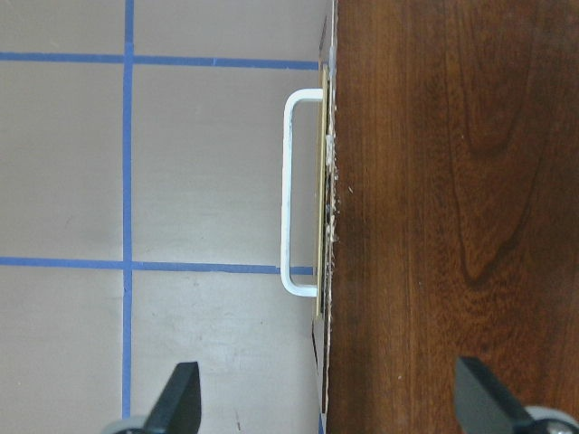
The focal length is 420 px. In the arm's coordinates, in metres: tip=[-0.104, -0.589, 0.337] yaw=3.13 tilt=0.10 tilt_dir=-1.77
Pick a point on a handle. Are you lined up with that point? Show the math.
Handle: pixel (314, 95)
Going straight down, the gripper lands at: (305, 284)
Gap right in the image ≈ 0.010 m
Gap up in the image ≈ 0.152 m
Image right, in the arm's axes = (cos(yaw), sin(yaw)) = (cos(3.13), sin(3.13)) = (-1.000, 0.012)
Image up, in the arm's axes = (-sin(yaw), cos(yaw)) = (-0.012, -1.000)
Move = gap right × image right + gap up × image up = 0.010 × (-1.000, 0.012) + 0.152 × (-0.012, -1.000) = (-0.012, -0.152) m
Target = tip + move = (-0.104, -0.589) + (-0.012, -0.152) = (-0.116, -0.741) m
Length of the move = √((-0.012)² + (-0.152)²) = 0.152 m
Lined up (within 0.02 m)? 0.152 ≥ 0.02, so no
